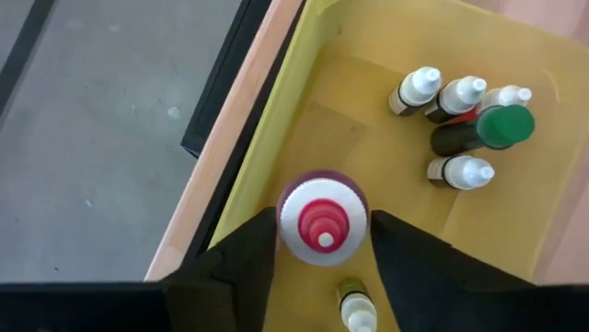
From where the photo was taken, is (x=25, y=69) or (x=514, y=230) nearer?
(x=514, y=230)

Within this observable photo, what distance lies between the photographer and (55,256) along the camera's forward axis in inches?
41.01

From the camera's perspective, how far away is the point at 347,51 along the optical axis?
0.617 ft

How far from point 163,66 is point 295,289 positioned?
3.541 ft

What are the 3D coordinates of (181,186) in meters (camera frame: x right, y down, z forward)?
(-0.399, 0.061, 1.028)

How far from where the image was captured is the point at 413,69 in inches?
7.43

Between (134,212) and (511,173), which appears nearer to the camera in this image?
(511,173)

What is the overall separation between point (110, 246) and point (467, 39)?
119.0 centimetres

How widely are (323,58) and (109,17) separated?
4.034 feet

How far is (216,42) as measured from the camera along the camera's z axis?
1043 millimetres

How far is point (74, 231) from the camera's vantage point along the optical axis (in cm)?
104.3

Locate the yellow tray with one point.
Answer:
[304,64]

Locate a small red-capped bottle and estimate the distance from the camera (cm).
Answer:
[321, 219], 8.9 cm

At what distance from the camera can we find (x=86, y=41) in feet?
3.530

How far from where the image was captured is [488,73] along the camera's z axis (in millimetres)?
187

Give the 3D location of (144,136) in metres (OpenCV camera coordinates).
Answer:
(-0.535, -0.113, 1.044)

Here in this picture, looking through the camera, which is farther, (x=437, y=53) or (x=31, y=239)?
(x=31, y=239)

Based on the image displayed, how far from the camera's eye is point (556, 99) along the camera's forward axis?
0.185 m

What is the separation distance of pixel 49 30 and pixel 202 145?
1.042 metres
